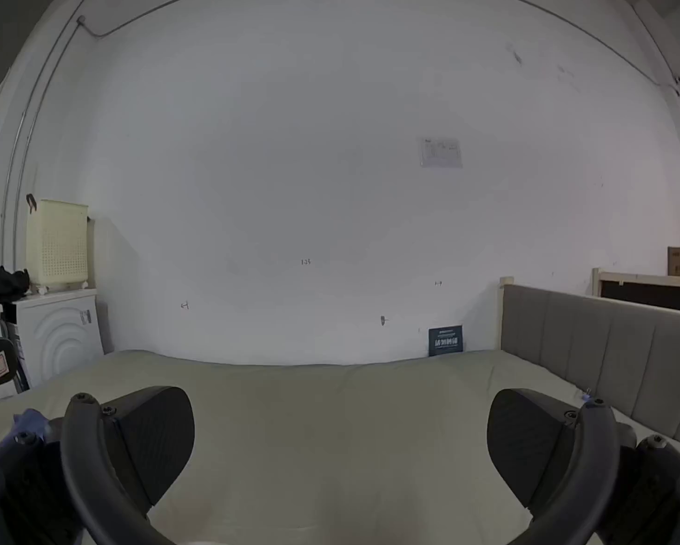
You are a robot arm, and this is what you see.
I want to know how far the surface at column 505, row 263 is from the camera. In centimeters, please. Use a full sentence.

The surface at column 505, row 263 is at a depth of 117.4 cm.

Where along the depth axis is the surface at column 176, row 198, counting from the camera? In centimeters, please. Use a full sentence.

The surface at column 176, row 198 lies at roughly 114.8 cm from the camera.

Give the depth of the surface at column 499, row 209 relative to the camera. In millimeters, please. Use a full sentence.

In this image, the depth of the surface at column 499, row 209 is roughly 1162 mm.

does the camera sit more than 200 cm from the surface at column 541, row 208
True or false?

false

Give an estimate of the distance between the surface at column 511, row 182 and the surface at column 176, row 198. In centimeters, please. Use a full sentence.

Between the surface at column 511, row 182 and the surface at column 176, row 198, the distance is 174.4 cm.

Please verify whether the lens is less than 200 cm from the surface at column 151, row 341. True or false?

true

